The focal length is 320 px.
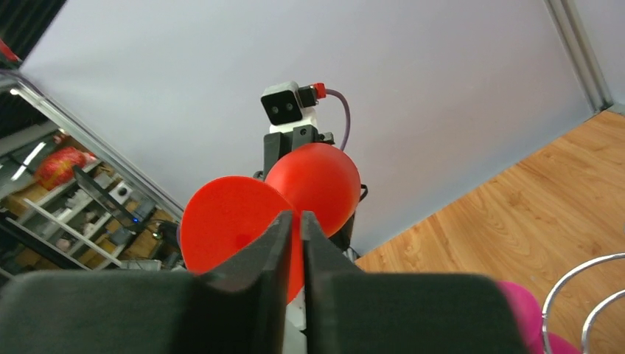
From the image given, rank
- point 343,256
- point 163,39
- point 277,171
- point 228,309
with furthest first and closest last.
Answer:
point 163,39 > point 277,171 > point 343,256 > point 228,309

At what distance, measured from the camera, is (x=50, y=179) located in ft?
12.805

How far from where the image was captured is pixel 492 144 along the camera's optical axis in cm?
80.6

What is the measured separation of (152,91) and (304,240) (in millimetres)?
790

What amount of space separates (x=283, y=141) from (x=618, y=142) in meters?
0.708

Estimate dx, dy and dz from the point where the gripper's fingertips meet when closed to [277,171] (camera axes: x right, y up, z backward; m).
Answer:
(-0.022, 0.023, -0.131)

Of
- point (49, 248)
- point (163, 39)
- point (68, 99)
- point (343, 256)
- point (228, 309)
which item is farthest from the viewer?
point (49, 248)

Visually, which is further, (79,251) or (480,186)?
(79,251)

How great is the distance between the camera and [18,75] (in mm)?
739

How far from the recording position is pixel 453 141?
804 mm

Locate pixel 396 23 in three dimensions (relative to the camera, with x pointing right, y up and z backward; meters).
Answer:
(0.189, 0.328, -0.681)

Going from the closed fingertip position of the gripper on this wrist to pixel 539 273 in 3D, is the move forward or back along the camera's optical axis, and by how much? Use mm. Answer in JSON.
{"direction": "forward", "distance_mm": 406}

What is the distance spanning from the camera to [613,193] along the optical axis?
1.863 ft

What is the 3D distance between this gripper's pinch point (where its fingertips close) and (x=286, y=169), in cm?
12.9

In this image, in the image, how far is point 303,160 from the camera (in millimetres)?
278

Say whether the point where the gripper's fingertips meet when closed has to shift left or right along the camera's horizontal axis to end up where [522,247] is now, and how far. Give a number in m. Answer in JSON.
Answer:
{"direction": "right", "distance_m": 0.420}

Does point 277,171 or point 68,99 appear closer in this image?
point 277,171

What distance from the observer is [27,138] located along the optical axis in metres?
4.059

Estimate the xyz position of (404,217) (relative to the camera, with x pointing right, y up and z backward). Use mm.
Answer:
(271, -122, -900)

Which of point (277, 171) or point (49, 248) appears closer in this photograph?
point (277, 171)

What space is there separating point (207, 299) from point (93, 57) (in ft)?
2.931

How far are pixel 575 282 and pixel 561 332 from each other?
0.088 m

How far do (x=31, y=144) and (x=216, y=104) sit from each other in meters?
4.752

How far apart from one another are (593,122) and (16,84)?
132.2 centimetres

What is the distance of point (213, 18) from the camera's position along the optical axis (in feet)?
2.242

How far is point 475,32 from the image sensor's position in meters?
0.686

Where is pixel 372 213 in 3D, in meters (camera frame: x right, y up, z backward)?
(0.181, -0.110, -0.910)
